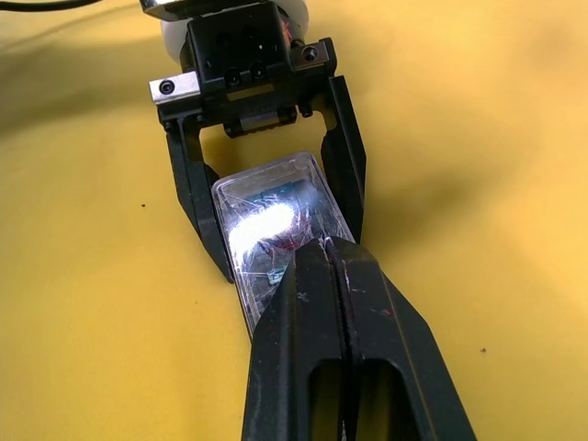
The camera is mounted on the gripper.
How far does the spot at (494, 361) sit from the cover located at (267, 220) in cm? 9.2
How far does the spot at (78, 209) sit from the spot at (354, 15) in cm? 19.5
How far does the spot at (332, 151) sit from the spot at (209, 114) in cm? 5.4
How far does the spot at (78, 173) sit from the spot at (491, 197) in cm? 19.2
depth from camera for the cover located at (267, 220)
I need it in cm. 12.0
how far away is the spot at (354, 15) from the camera in this shot
I need it in cm. 22.8
For this image, determine the depth of the spot at (494, 361). I need it in cm. 12.4
What's the z-distance of the spot at (332, 151) from the camera in cm? 15.1
